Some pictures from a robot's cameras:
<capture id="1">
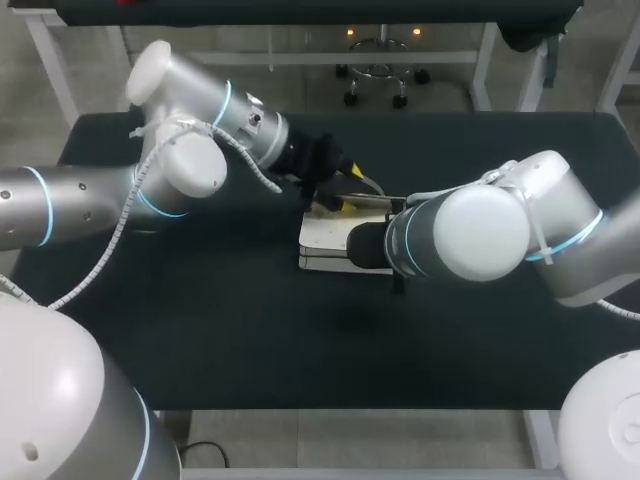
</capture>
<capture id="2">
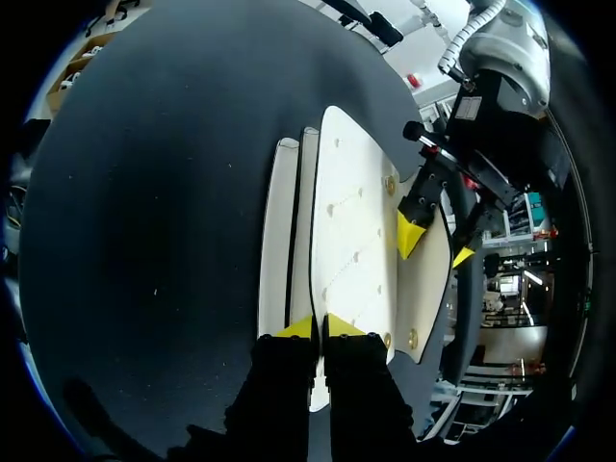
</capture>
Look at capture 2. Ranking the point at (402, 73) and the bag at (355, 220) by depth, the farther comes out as the point at (402, 73).
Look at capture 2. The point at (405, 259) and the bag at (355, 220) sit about 8 cm from each other.
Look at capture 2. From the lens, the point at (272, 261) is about 14 cm away.
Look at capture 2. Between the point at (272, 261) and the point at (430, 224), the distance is 14 cm.
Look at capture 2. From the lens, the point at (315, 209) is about 10 cm away.
